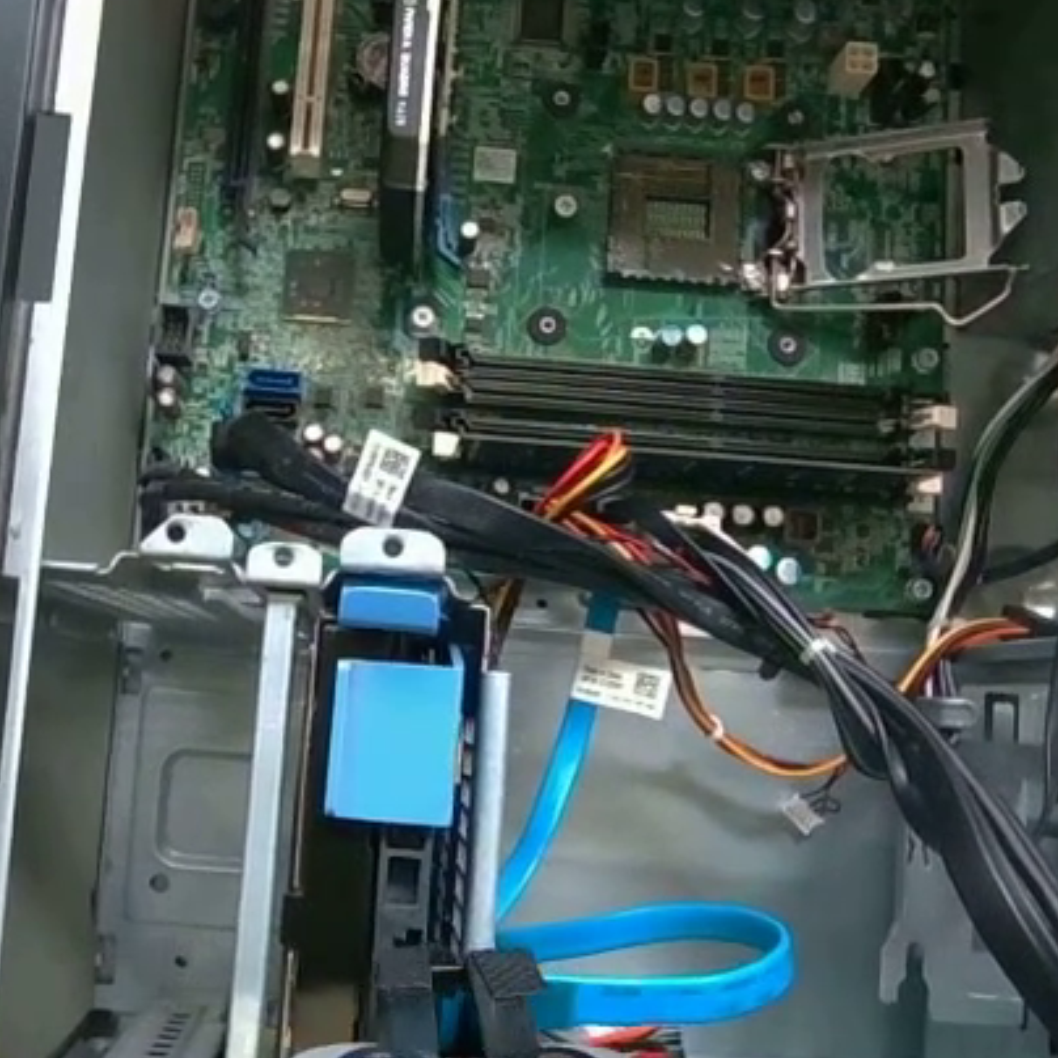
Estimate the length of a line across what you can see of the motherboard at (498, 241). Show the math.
Physical size ~ 24.0 cm
Edge pixels: (171, 205), (952, 291)
Apparent size = sqrt((952 - 171)**2 + (291 - 205)**2) = 786 px
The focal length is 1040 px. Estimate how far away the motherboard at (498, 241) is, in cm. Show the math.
Depth = focal length * physical size / apparent size = 1040 * 24.0 / 786 = 31.8 cm
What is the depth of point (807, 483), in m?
0.30
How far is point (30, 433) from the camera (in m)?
0.17
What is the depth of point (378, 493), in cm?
24.4
